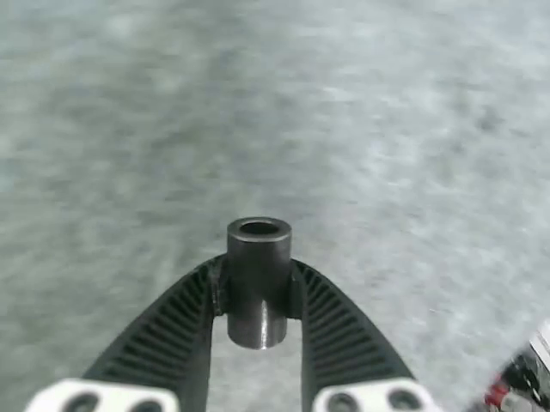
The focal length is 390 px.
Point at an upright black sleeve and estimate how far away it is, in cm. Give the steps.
Position in the image: (259, 257)
Endpoints: (258, 217), (258, 348)
Size in pixels = 348 - 217 = 131 px
True size ≈ 4.1 cm
Distance from the camera = focal length × true size / size in pixels = 390 × 4.1 / 131 = 12.2 cm
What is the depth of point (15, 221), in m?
0.128
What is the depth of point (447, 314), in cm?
17.2
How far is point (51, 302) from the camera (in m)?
0.131
